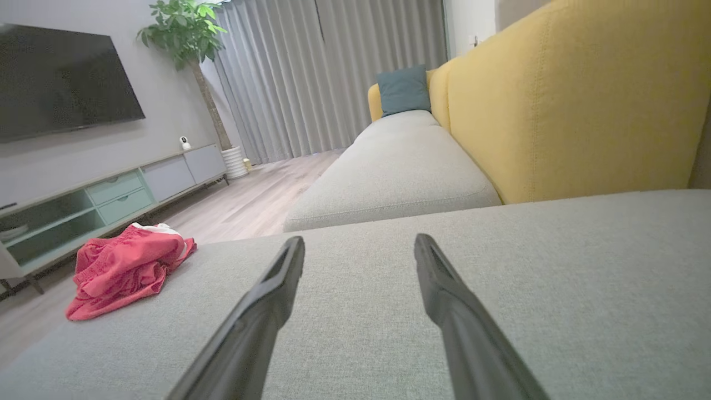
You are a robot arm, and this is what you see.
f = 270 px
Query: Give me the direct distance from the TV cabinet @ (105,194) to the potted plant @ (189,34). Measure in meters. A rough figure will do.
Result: approx. 1.99 meters
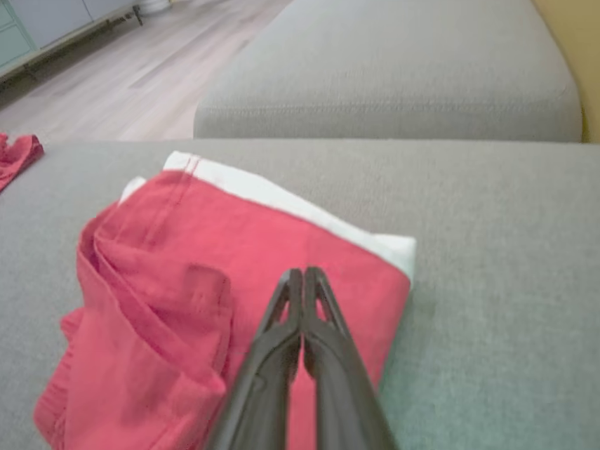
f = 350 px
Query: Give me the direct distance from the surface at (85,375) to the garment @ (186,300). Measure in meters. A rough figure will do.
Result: approx. 0.05 meters
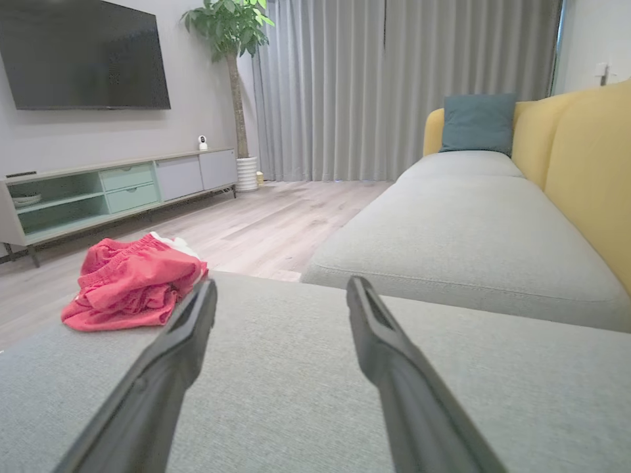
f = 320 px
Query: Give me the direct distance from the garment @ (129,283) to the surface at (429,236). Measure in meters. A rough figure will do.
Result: approx. 0.58 meters
